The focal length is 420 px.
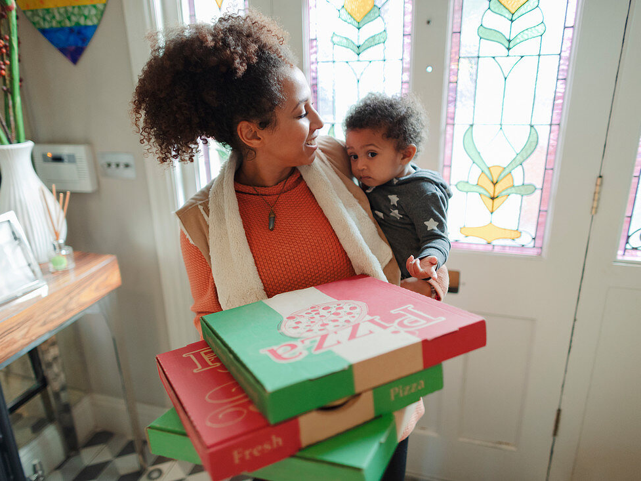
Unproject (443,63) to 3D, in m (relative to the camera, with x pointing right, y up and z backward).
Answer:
(0.36, 0.52, -1.24)

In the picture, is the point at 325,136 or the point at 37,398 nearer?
the point at 325,136

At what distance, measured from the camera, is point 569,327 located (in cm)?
135

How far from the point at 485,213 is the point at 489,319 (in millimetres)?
362

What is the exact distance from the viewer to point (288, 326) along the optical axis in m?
0.70

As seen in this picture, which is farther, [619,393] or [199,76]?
[619,393]

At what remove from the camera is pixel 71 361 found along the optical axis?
1.87 metres

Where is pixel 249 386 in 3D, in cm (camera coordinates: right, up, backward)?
(-10, -21, -60)

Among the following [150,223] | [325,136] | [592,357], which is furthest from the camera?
[150,223]

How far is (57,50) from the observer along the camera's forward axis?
4.88 feet

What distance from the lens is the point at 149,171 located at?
1.51m

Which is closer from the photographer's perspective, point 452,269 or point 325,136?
point 325,136

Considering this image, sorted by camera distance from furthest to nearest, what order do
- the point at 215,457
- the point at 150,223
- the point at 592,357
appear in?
the point at 150,223 > the point at 592,357 > the point at 215,457

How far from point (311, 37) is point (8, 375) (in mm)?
1653

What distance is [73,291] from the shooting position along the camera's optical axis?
49.7 inches

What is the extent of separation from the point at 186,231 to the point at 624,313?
1.29 m

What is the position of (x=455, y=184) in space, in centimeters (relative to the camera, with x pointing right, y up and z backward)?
(43, 18, -136)

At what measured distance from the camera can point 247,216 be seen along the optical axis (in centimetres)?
100

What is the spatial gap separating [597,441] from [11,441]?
75.9 inches

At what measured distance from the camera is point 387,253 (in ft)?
3.35

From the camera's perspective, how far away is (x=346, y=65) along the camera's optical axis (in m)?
1.33

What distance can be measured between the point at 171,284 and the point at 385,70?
1112 millimetres

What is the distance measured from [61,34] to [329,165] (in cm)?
113
